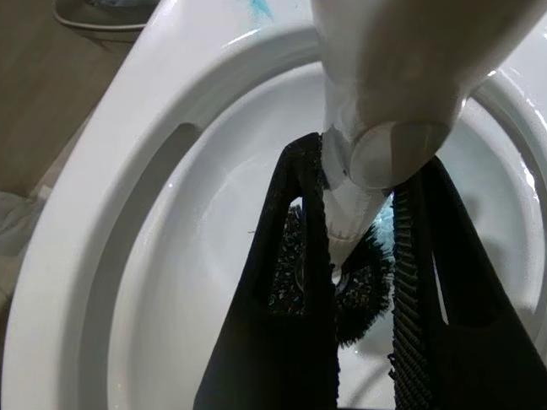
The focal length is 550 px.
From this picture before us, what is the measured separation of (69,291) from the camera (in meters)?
0.38

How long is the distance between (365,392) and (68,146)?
2.175ft

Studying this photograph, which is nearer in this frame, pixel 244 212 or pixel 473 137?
pixel 473 137

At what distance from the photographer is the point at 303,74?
1.356 feet

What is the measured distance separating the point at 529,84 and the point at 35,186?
0.80 meters

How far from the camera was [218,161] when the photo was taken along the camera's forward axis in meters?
0.45

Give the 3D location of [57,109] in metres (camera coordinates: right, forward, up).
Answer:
(-0.320, 0.822, 0.144)

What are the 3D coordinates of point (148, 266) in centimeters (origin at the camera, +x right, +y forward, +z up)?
(-9.8, 44.0, -4.8)

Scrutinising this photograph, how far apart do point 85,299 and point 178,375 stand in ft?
0.38

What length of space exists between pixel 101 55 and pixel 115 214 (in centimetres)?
50.7

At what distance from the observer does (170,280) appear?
45.9 centimetres

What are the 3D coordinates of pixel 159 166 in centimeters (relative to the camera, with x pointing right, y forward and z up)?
(-8.3, 40.4, 2.9)

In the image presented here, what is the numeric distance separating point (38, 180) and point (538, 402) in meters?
0.93

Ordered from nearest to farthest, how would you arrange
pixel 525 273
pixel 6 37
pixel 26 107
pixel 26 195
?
1. pixel 525 273
2. pixel 6 37
3. pixel 26 107
4. pixel 26 195

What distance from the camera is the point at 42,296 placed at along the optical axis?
15.05 inches

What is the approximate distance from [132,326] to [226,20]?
0.804 ft

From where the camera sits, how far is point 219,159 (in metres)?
0.45

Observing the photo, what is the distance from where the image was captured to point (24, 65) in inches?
28.46

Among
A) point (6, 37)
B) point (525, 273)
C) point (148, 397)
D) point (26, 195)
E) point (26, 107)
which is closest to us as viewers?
point (525, 273)

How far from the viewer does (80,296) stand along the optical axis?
0.39 m

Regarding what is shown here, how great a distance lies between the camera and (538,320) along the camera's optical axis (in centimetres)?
31.8

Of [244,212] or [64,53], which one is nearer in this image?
[244,212]

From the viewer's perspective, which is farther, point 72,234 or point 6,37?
point 6,37
